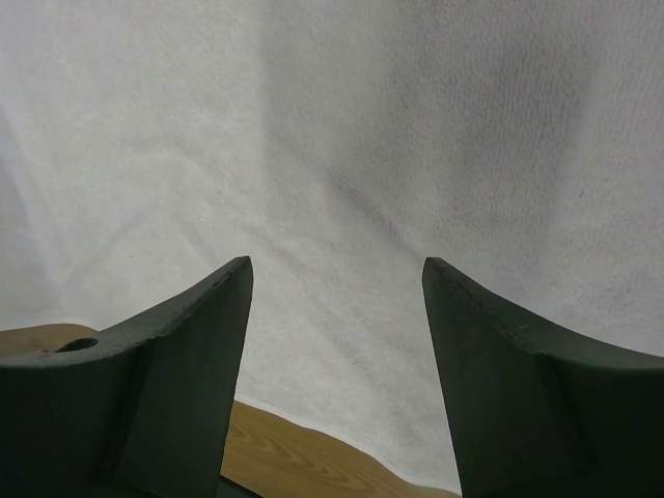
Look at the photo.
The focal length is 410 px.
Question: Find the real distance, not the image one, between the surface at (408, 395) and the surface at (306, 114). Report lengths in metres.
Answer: 0.167 m

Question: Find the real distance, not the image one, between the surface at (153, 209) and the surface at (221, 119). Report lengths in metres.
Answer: 0.091 m

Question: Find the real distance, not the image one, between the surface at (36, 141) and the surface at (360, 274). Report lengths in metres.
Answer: 0.282 m

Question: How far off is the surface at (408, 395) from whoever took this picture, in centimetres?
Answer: 22.9 cm

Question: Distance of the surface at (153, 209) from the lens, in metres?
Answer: 0.277 m

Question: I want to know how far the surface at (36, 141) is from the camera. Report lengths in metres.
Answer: 0.313 m

